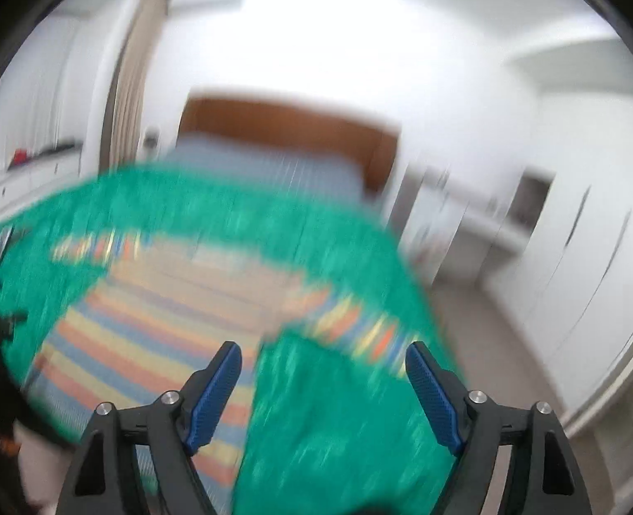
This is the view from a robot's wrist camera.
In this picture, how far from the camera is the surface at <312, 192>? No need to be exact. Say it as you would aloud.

One hundred forty-eight centimetres.

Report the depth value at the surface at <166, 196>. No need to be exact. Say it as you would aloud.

Eighty-seven centimetres.

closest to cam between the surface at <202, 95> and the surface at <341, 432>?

The surface at <341, 432>.

